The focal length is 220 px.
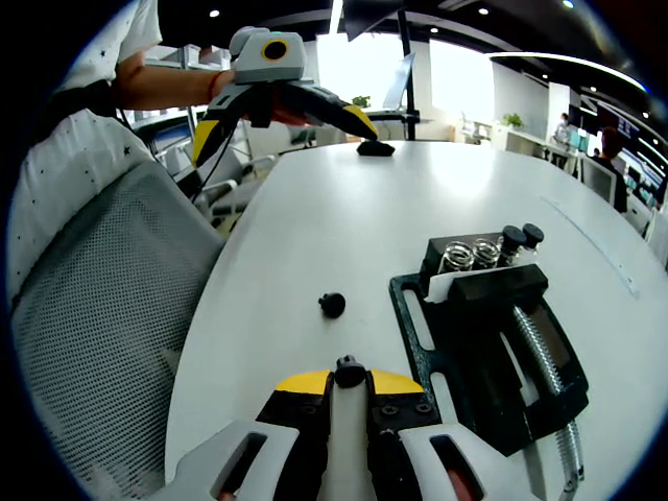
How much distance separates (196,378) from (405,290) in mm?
179

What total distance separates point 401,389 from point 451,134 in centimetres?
512.5

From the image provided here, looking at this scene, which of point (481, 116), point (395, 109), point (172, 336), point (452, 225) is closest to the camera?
point (172, 336)

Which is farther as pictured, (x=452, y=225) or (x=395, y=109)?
(x=395, y=109)

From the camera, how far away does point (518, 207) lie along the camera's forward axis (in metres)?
0.273

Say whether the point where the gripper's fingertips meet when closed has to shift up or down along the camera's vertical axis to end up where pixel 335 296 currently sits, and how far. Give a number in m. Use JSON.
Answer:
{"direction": "up", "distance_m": 0.041}

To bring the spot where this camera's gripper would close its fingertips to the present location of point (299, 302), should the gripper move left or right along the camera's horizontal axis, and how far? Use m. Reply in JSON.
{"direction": "left", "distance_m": 0.041}

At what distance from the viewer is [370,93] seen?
305.6 cm

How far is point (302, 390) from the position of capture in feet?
0.271

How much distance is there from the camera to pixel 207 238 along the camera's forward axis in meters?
0.246

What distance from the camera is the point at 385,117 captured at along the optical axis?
654 mm

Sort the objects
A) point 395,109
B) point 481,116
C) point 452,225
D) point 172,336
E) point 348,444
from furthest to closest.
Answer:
point 481,116, point 395,109, point 452,225, point 172,336, point 348,444

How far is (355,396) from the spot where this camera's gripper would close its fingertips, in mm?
17

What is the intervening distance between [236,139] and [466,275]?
3.010m

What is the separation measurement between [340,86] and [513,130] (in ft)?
9.977

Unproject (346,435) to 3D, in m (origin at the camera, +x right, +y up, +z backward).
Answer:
(0.001, -0.094, -0.098)

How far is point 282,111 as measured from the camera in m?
0.214

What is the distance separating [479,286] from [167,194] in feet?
1.051

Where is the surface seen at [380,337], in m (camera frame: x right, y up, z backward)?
(0.024, -0.048, -0.145)

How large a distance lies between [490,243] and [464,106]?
16.804ft

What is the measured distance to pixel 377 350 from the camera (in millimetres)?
139

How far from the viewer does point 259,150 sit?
3543 mm

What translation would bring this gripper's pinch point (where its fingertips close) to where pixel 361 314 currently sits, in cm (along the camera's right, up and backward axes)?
(0.8, 2.7, -3.6)

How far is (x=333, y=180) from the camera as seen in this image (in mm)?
381

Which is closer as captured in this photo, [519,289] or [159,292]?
[519,289]

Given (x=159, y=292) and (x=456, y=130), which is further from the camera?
(x=456, y=130)

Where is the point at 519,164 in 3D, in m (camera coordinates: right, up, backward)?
(0.567, 0.337, -0.496)
